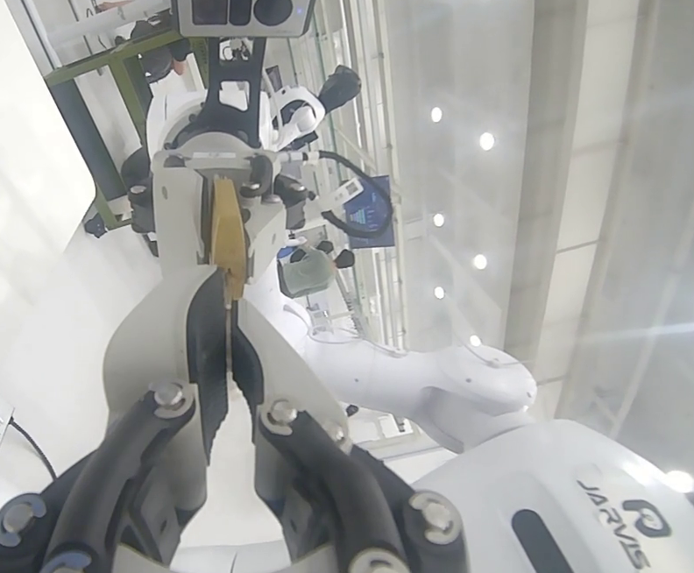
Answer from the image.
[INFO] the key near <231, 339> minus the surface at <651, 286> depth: -13 feet
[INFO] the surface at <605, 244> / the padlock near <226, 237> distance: 16 feet
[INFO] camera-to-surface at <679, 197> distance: 12 feet
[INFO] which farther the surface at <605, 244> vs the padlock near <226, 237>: the surface at <605, 244>
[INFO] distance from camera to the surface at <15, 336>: 1 foot
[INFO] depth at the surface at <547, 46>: 13 feet
